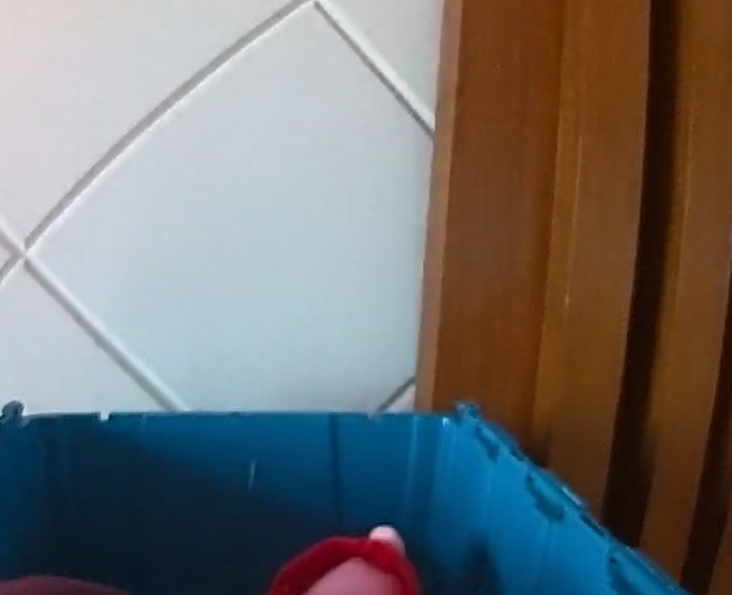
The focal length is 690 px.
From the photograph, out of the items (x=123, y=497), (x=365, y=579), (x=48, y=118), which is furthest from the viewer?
(x=48, y=118)

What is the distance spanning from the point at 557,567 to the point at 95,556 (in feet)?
1.284

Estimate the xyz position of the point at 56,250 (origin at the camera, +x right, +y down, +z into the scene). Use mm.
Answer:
(-314, -63, 658)

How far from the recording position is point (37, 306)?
2.154 ft

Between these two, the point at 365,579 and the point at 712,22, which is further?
the point at 712,22

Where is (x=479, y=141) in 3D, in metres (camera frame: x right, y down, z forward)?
(0.105, -0.155, 0.652)

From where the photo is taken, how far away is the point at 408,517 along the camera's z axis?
0.551 m

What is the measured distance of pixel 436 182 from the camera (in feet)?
2.184

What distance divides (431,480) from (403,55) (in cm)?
46.1

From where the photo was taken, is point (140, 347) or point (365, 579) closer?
point (365, 579)

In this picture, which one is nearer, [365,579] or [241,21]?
[365,579]

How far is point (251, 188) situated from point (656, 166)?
42.5 centimetres

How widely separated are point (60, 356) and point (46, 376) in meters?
0.026

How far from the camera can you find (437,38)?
2.437 feet

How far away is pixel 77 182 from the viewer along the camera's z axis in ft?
2.167

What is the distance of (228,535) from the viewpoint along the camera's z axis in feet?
1.744

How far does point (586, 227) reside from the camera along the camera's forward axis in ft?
2.127

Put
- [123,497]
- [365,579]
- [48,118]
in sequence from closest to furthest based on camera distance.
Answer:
[365,579], [123,497], [48,118]

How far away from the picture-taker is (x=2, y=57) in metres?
0.629

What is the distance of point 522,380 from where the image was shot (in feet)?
2.241

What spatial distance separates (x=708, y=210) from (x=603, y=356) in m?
0.206

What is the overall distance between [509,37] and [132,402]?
0.531 metres

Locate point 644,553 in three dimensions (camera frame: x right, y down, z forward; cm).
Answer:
(31.9, 28.0, 69.8)
